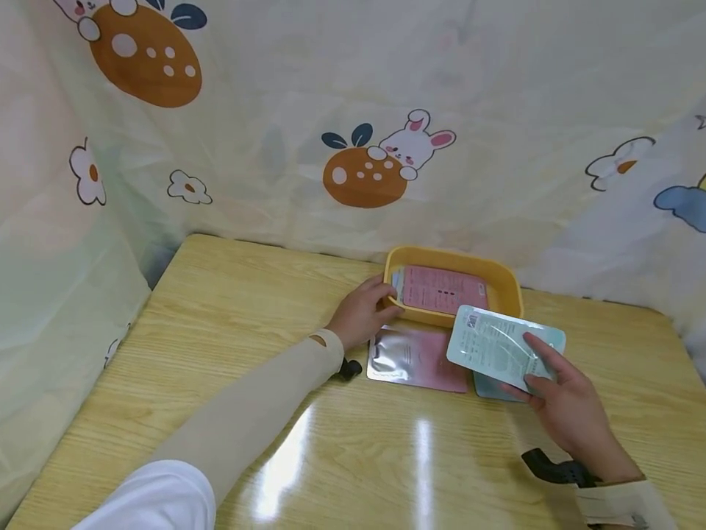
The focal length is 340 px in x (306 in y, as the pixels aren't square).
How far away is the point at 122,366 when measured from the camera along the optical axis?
0.526 meters

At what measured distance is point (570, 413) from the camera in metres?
0.443

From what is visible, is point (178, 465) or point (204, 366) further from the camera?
point (204, 366)

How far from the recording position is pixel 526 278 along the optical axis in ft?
2.376

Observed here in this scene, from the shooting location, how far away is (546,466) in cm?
45.9

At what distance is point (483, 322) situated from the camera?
1.869 feet

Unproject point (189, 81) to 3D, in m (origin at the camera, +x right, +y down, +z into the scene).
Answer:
(-0.212, -0.264, 0.424)

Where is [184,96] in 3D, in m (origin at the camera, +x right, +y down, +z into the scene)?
(-0.229, -0.255, 0.445)

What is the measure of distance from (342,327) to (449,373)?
0.677 ft

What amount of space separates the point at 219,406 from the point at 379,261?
45.6 centimetres

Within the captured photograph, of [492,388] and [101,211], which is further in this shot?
[492,388]

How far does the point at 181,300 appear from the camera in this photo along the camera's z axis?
2.003ft

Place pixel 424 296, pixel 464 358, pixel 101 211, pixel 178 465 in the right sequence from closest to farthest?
pixel 178 465, pixel 101 211, pixel 464 358, pixel 424 296

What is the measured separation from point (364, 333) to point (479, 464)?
0.848 feet

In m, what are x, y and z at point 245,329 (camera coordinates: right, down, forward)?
(-0.191, 0.129, 0.598)

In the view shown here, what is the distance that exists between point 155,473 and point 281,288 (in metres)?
0.397

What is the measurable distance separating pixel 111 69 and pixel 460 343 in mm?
636

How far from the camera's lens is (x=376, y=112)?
453 mm

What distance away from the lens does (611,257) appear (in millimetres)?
651

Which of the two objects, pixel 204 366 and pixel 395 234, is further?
pixel 395 234

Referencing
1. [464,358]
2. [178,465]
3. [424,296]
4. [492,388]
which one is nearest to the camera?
[178,465]

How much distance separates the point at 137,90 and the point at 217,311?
1.311ft

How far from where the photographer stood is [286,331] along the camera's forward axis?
608 mm
